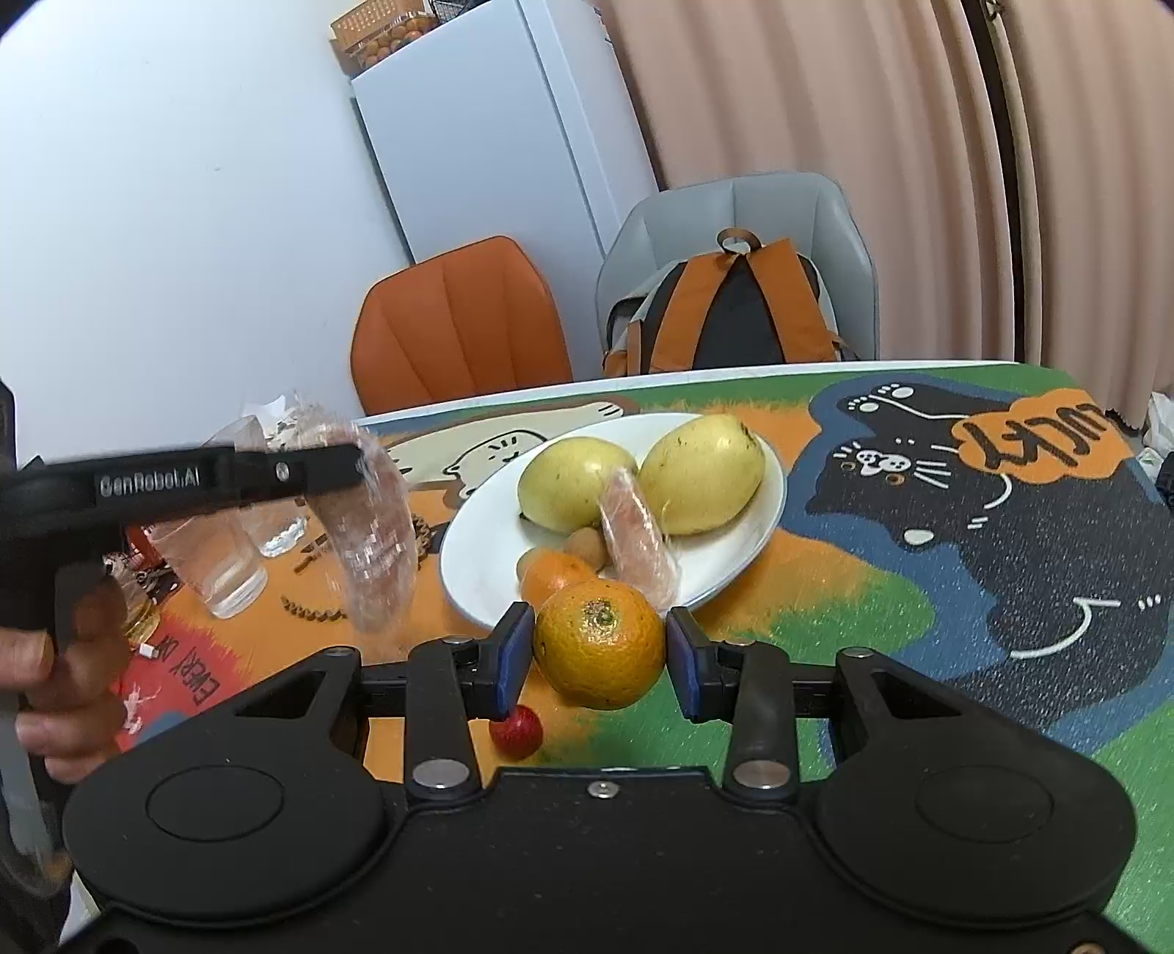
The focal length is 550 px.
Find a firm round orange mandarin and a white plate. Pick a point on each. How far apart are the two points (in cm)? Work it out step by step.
Firm round orange mandarin: pixel (596, 634), depth ≈ 12.8 cm
White plate: pixel (486, 538), depth ≈ 34.8 cm
Gap across the image ≈ 7.4 cm
Depth gap = 34.8 − 12.8 = 22.0 cm
Total distance = √(gap across the image² + depth gap²) = √(7.4² + 22.0²) = 23.2 cm
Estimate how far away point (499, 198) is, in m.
1.077
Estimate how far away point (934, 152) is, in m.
1.040
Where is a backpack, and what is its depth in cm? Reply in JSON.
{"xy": [715, 310], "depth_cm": 74.1}
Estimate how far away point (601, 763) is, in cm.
21.8
